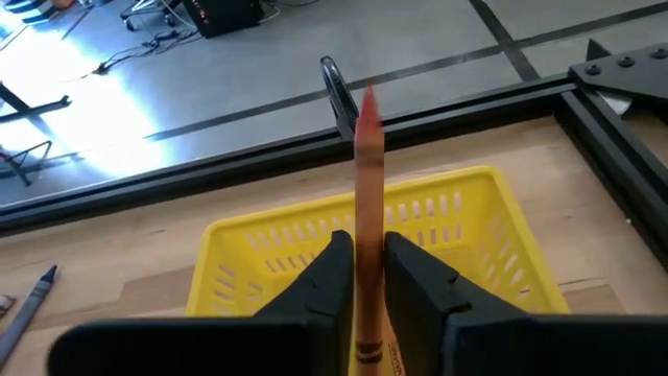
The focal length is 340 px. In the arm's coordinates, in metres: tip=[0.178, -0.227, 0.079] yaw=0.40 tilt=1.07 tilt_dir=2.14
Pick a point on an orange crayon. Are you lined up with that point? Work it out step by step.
Orange crayon: pixel (371, 157)
Spot straight below the gripper: (373, 245)
Offset right in the picture ≈ 0.007 m
Offset up in the picture ≈ 0.008 m
Picture right, in the arm's axes = (cos(yaw), sin(yaw)) = (cos(0.40), sin(0.40)) = (0.921, 0.389)
Picture up, in the arm's axes = (-sin(yaw), cos(yaw)) = (-0.389, 0.921)
Move = offset right × picture right + offset up × picture up = 0.007 × (0.921, 0.389) + 0.008 × (-0.389, 0.921) = (0.003, 0.010) m
New position = tip + move = (0.178, -0.227) + (0.003, 0.010) = (0.181, -0.217) m
Length of the move = √(0.003² + 0.010²) = 0.010 m
Lined up (within 0.02 m)? 0.010 < 0.02, so yes
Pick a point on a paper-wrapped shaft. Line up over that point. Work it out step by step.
Paper-wrapped shaft: pixel (367, 224)
Spot straight below the gripper: (373, 245)
Offset right in the picture ≈ 0.003 m
Offset up in the picture ≈ -0.004 m
Picture right, in the arm's axes = (cos(yaw), sin(yaw)) = (cos(0.40), sin(0.40)) = (0.921, 0.389)
Picture up, in the arm's axes = (-sin(yaw), cos(yaw)) = (-0.389, 0.921)
Move = offset right × picture right + offset up × picture up = 0.003 × (0.921, 0.389) + (-0.004) × (-0.389, 0.921) = (0.004, -0.003) m
New position = tip + move = (0.178, -0.227) + (0.004, -0.003) = (0.182, -0.230) m
Length of the move = √(0.004² + (-0.003)²) = 0.005 m
Lined up already (within 0.02 m)? 0.005 < 0.02, so yes
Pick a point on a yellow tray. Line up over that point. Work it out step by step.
Yellow tray: pixel (262, 251)
Spot straight below the gripper: (373, 245)
Offset right in the picture ≈ -0.075 m
Offset up in the picture ≈ 0.039 m
Picture right, in the arm's axes = (cos(yaw), sin(yaw)) = (cos(0.40), sin(0.40)) = (0.921, 0.389)
Picture up, in the arm's axes = (-sin(yaw), cos(yaw)) = (-0.389, 0.921)
Move = offset right × picture right + offset up × picture up = -0.075 × (0.921, 0.389) + 0.039 × (-0.389, 0.921) = (-0.084, 0.007) m
New position = tip + move = (0.178, -0.227) + (-0.084, 0.007) = (0.094, -0.220) m
Length of the move = √((-0.084)² + 0.007²) = 0.084 m
Lined up already (within 0.02 m)? 0.084 ≥ 0.02, so no
